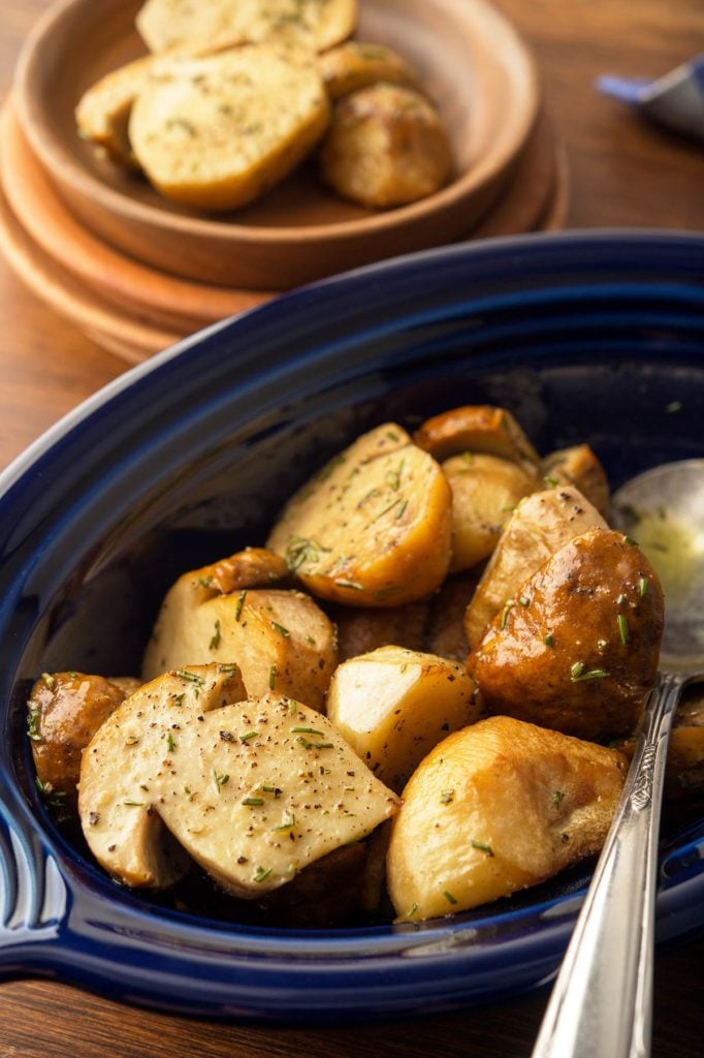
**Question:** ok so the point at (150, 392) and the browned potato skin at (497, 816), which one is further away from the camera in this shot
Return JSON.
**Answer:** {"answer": "point at (150, 392)"}

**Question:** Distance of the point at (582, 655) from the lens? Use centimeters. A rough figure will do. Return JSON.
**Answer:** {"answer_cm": 37}

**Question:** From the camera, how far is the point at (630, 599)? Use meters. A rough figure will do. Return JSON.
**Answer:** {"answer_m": 0.37}

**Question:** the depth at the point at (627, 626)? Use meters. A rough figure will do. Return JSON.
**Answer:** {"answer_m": 0.37}

